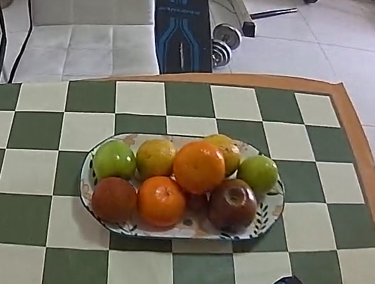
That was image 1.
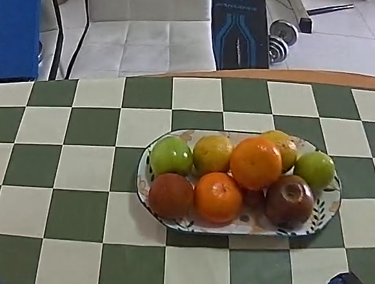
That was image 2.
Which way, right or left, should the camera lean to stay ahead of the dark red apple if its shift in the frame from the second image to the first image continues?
left
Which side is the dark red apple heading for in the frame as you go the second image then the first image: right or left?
left
